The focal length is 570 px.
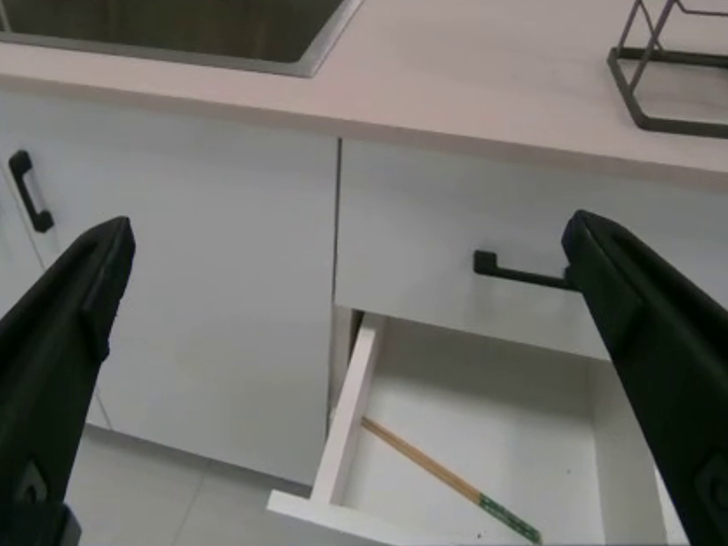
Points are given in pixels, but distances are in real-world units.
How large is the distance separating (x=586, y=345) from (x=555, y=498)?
8.15 inches

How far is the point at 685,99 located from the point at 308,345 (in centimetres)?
45.5

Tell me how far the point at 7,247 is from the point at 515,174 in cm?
61.2

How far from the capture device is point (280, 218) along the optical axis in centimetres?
56.6

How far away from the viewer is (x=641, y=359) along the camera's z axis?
109 millimetres

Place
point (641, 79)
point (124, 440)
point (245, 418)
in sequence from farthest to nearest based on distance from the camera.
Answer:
point (124, 440)
point (245, 418)
point (641, 79)

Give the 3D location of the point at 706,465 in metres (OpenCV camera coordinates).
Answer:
(0.051, 0.029, 0.090)

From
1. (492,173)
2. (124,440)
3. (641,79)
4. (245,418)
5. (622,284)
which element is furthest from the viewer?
(124,440)

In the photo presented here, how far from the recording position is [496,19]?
682mm

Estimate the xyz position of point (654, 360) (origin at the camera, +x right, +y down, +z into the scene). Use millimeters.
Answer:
(51, 16, 105)

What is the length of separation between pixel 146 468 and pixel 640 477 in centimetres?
77.8

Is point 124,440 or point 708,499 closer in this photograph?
point 708,499

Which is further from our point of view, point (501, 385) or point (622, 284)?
point (501, 385)

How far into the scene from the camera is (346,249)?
1.901ft

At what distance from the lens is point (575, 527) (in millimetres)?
660

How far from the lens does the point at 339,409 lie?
58.7 centimetres

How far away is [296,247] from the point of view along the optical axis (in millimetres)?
589

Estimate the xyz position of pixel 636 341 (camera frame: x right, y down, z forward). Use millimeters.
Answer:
(51, 13, 112)

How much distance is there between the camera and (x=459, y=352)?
817 millimetres

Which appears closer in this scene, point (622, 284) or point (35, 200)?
point (622, 284)

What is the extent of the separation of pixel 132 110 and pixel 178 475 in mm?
698

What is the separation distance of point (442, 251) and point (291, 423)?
38.1cm

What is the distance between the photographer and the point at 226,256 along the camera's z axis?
61.4cm
